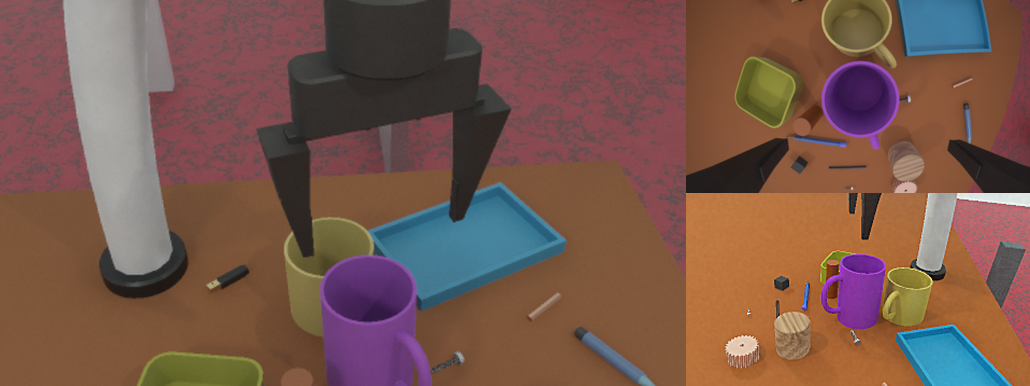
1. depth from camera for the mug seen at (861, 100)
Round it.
about 28 centimetres
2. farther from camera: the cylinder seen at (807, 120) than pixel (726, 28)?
no
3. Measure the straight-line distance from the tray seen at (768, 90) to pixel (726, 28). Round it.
about 17 centimetres
